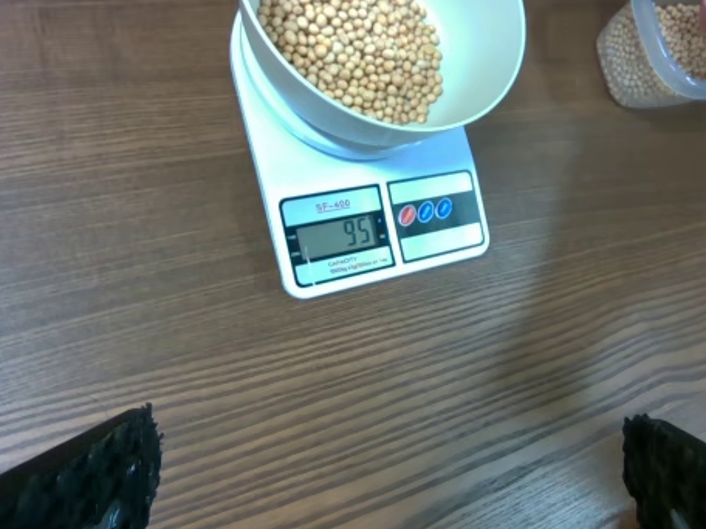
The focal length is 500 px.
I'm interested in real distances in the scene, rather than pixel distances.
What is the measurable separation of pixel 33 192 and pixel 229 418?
0.539ft

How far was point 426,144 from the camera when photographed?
343 mm

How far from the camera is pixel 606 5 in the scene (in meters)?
0.460

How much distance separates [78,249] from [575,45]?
427 mm

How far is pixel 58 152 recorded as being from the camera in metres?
0.297

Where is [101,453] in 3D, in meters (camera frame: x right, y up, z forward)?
(-0.039, -0.030, 0.083)

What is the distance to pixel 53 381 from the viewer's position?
0.911 ft

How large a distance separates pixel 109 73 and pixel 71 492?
0.297 metres

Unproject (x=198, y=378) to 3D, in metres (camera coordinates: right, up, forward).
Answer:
(-0.087, -0.065, 0.298)

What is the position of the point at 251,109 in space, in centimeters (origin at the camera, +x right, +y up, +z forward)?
(-6.1, 9.5, 31.4)

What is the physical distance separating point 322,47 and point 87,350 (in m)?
0.212

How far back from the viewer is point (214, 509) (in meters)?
0.289

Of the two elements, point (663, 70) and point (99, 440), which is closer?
point (99, 440)

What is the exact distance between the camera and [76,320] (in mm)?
285

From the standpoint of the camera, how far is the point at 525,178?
1.292 feet

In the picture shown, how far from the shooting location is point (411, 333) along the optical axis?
342 mm

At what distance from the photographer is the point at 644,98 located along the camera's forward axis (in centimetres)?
41.4

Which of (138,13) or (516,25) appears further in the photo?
(138,13)

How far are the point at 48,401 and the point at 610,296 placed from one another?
0.395 meters

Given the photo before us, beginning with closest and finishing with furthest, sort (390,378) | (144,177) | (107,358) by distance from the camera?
(107,358) < (144,177) < (390,378)

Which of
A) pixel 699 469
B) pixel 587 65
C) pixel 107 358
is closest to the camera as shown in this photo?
pixel 699 469

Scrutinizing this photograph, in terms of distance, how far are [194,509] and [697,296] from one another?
1.455ft

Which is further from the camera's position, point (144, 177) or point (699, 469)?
point (144, 177)
